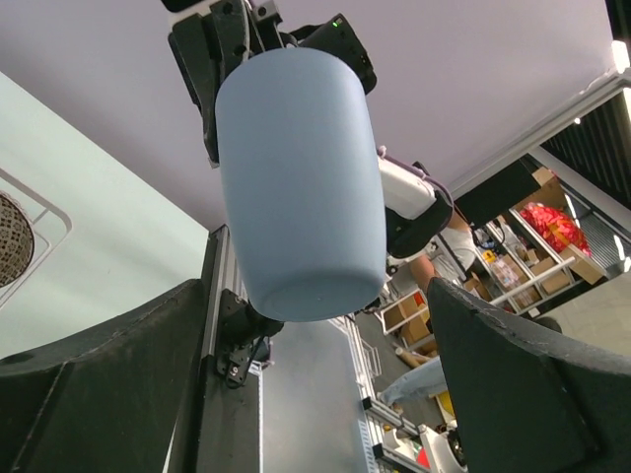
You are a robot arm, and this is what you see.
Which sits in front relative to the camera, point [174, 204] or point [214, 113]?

point [214, 113]

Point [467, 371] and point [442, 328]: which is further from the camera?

point [442, 328]

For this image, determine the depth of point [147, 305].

11.2 cm

